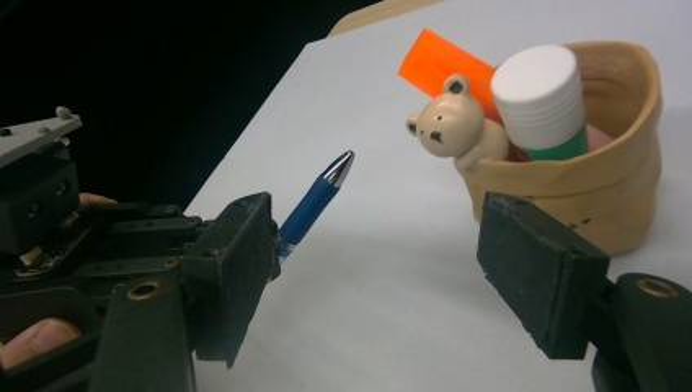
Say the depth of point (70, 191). About 175 millimetres from the camera.
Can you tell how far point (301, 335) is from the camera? 250 millimetres, roughly.
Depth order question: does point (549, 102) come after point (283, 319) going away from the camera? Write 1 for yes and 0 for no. 0
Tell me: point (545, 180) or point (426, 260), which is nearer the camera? Going with point (545, 180).
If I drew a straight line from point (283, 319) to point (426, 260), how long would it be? About 121 millimetres apart.
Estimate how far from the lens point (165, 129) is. 1001 millimetres.
